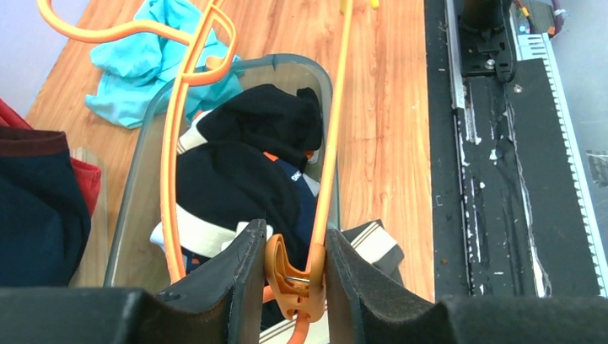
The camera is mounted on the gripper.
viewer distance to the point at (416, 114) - 49.8cm.
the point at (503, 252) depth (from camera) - 39.0cm.
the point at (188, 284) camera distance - 8.2cm.
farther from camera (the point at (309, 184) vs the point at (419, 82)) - The point at (419, 82).
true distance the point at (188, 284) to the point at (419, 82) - 50.5cm.
